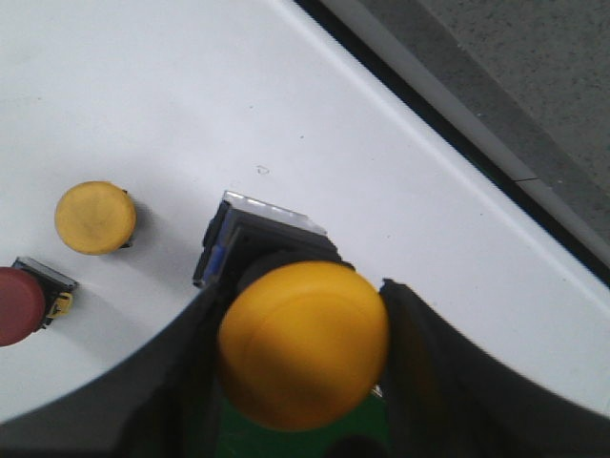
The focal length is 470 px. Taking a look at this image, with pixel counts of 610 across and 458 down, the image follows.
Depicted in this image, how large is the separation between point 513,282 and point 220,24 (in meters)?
0.325

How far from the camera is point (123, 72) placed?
0.321 metres

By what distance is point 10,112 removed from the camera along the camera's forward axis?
0.298 m

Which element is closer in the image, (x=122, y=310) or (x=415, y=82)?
(x=122, y=310)

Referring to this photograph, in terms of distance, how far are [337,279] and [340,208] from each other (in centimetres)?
26.3

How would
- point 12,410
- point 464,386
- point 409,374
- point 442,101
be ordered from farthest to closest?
point 442,101 → point 12,410 → point 409,374 → point 464,386

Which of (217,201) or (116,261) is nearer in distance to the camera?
(116,261)

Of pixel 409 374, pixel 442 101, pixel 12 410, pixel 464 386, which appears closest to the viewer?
pixel 464 386

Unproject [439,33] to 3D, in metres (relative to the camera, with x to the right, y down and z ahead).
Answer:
(0.084, -0.108, 0.293)

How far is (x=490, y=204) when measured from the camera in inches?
16.18

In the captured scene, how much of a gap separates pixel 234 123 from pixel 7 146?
0.479 feet

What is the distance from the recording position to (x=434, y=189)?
0.394m

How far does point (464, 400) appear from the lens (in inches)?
2.87

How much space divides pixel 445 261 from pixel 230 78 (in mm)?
229

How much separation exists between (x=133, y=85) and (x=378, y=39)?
181mm

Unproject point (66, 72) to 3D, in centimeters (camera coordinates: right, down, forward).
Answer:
(-15.7, -8.9, 30.9)

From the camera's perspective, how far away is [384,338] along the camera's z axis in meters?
0.108

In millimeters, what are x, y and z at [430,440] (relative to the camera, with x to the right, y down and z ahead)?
(23, 42, 86)

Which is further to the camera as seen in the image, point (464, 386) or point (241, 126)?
point (241, 126)

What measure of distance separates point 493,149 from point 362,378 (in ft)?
1.065

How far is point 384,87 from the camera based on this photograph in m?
0.383

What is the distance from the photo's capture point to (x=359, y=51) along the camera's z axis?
0.374 metres

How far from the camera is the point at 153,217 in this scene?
0.324 m
